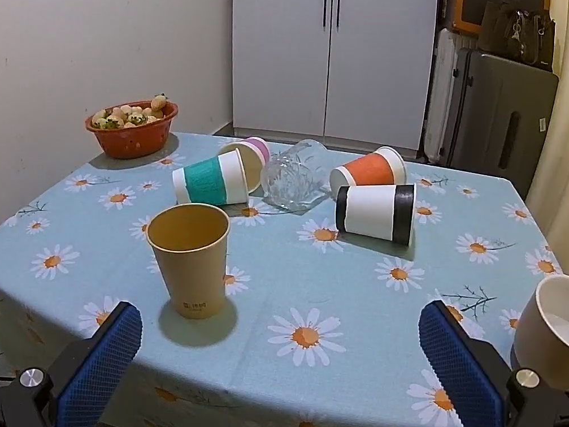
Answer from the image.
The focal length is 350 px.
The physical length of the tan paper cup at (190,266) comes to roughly 10.0 centimetres.
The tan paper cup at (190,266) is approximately 5.7 centimetres in width.
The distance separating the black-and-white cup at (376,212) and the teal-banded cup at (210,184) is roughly 20.2 centimetres.
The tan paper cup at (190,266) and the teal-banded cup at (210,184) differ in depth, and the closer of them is the tan paper cup.
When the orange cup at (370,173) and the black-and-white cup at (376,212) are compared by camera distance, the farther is the orange cup.
